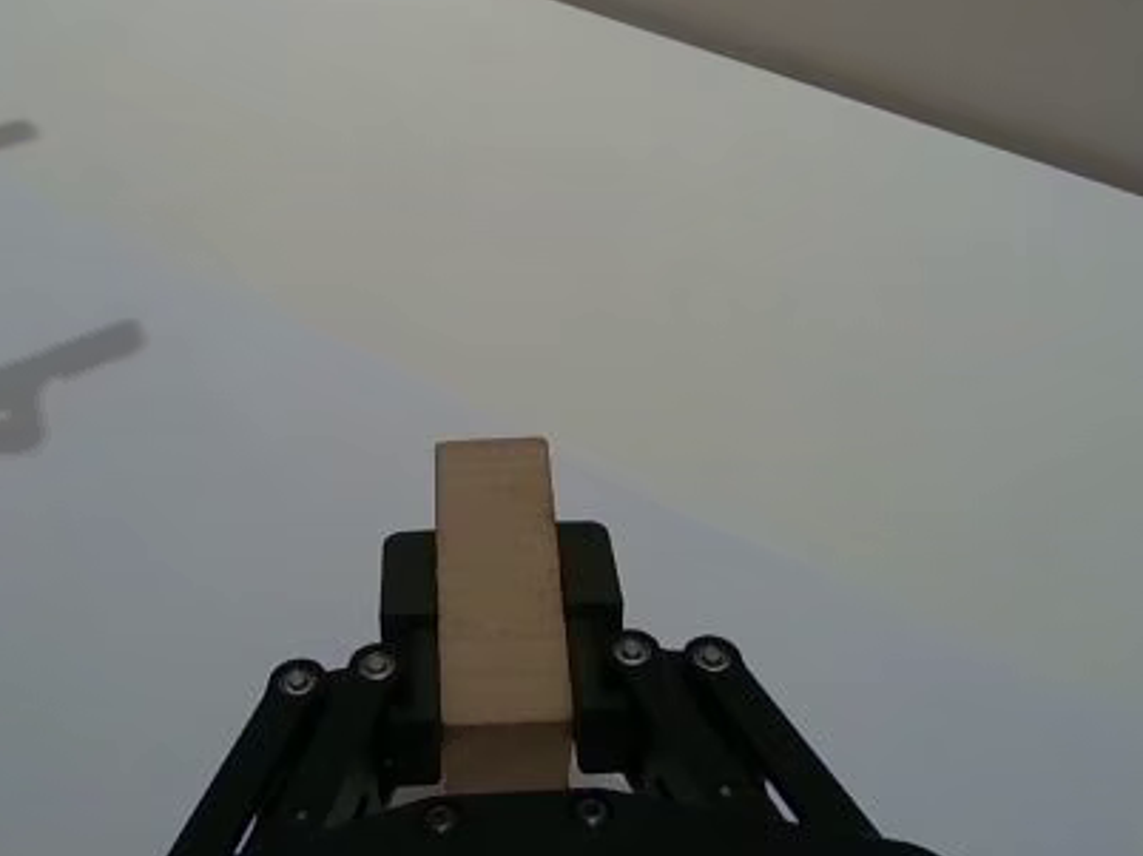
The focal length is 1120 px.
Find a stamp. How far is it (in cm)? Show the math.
Location: (498, 601)
Opposite edges: (435, 616), (566, 613)
Apparent size = sqrt((566 - 435)**2 + (616 - 613)**2) = 131 px
True size ~ 1.7 cm
Depth = focal length * true size / apparent size = 1120 * 1.7 / 131 = 14.5 cm
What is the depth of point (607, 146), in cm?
32.7
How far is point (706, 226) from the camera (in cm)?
30.5
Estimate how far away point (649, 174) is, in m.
0.319
